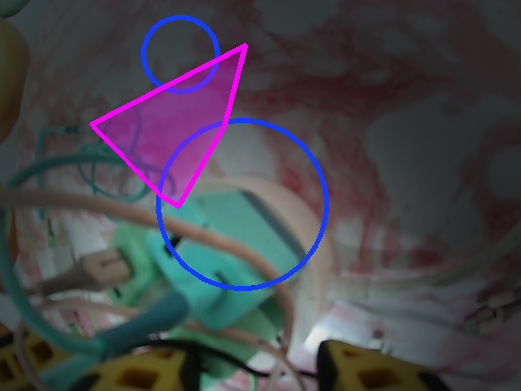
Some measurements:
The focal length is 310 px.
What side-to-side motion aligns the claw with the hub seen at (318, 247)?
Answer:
Right by 0.023 m.
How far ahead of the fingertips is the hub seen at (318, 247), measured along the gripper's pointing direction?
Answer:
About 0.050 m.
